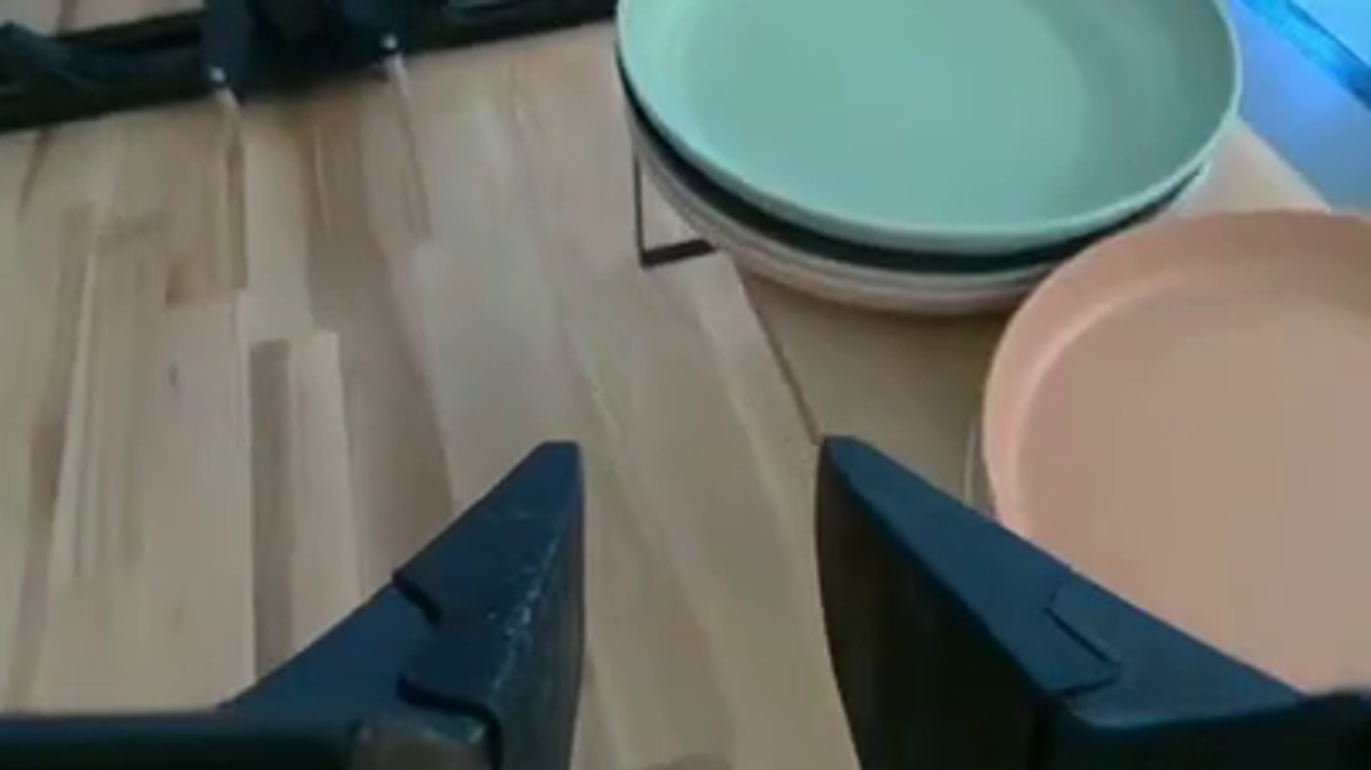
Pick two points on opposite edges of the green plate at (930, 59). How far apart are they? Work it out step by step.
Physical size ≈ 19.2 cm
Edge pixels: (623, 55), (1234, 55)
Size in the image = 1234 - 623 = 611 px
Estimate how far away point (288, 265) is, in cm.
59.1
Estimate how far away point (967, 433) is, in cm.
31.4
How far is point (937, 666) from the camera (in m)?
0.075
